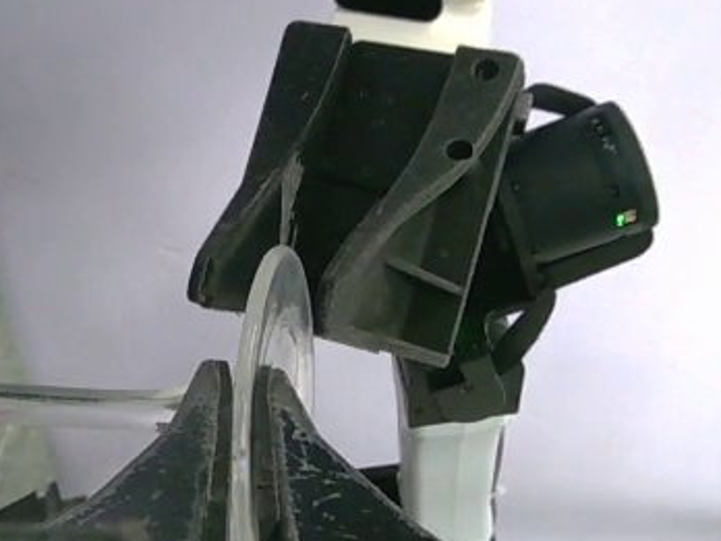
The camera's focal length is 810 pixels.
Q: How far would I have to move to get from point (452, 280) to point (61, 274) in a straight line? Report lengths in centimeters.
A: Measured point to point, point (452, 280) and point (61, 274) are 79.6 cm apart.
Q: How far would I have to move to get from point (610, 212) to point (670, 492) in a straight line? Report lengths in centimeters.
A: Measured point to point, point (610, 212) and point (670, 492) are 61.1 cm apart.
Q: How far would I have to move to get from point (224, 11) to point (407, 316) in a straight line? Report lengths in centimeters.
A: Measured point to point, point (224, 11) and point (407, 316) are 76.3 cm apart.
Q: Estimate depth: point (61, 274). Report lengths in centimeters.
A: The estimated depth of point (61, 274) from the camera is 93.8 cm.
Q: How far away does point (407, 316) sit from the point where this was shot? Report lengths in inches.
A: In camera coordinates, point (407, 316) has a depth of 9.4 in.
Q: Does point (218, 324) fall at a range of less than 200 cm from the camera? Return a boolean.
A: True
